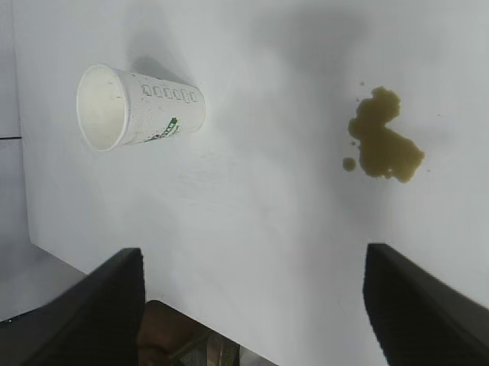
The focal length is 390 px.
<question>Pushing the stain near 390,155 in a straight line until it touches the cup near 134,121: which way does the stain near 390,155 travel in the camera's view, left or right? Answer in JSON.</question>
<answer>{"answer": "left"}</answer>
<question>If this photo were printed as a transparency, would the cup near 134,121 appear on the left or right when viewed face-down? Answer in JSON.</question>
<answer>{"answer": "right"}</answer>
<question>To keep the stain near 390,155 in view, which half of the photo should you cover, the left or right? Answer in JSON.</question>
<answer>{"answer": "left"}</answer>
